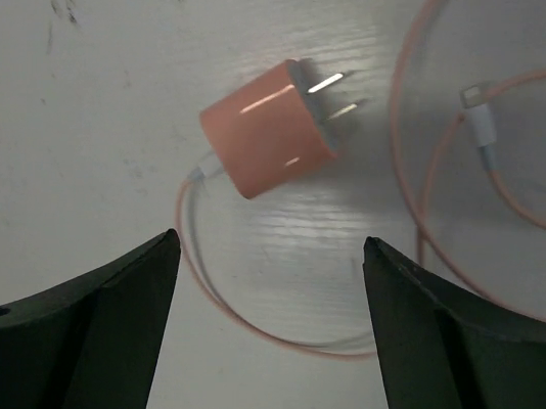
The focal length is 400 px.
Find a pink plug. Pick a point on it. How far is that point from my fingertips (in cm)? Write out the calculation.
Where the fingertips would meet: at (270, 244), depth: about 14.9 cm
Pink plug: at (265, 142), depth: about 15.2 cm
Ahead = object depth - fingertip depth = 15.2 - 14.9 = 0.3 cm
Right of the fingertips: about -0.2 cm
Down from the fingertips: about -3.8 cm
Distance = sqrt(ahead^2 + right^2 + down^2) = sqrt(0.3^2 + (-0.2)^2 + (-3.8)^2) = 3.8 cm
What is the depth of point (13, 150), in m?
0.225
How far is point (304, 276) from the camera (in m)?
0.198
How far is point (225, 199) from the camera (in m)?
0.197
